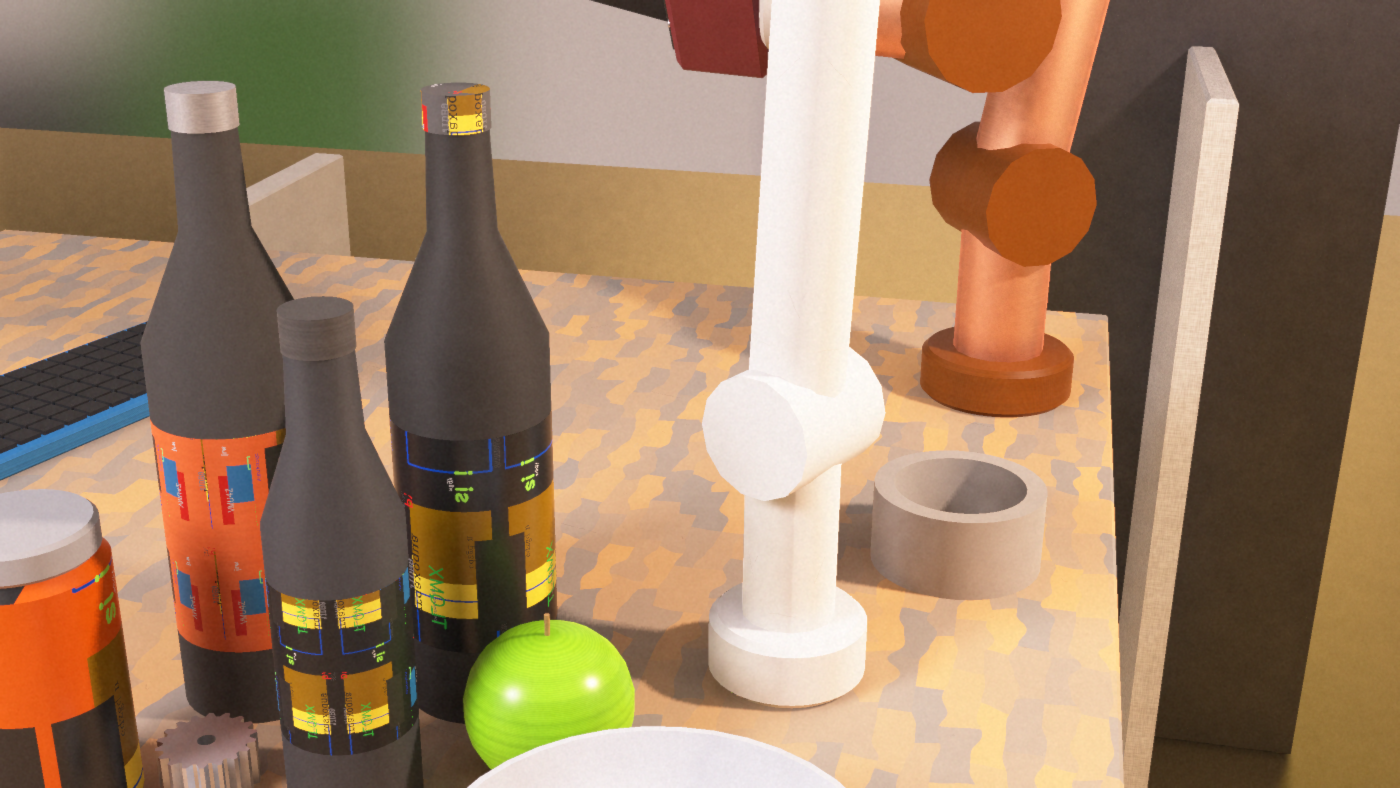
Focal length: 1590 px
camera to the bottle at (469, 415) distance pls
713 millimetres.
For the surface at (1215, 388) and the surface at (214, 665), whose distance to the camera is larger?
The surface at (1215, 388).
Given the surface at (321, 360) and the surface at (803, 534), return the one closer to the camera.
The surface at (321, 360).
What distance is the gear at (209, 754) from the camera at?
710 millimetres.
For my depth test, please say which of the surface at (1395, 238) and the surface at (863, 138) is the farther object.
The surface at (1395, 238).
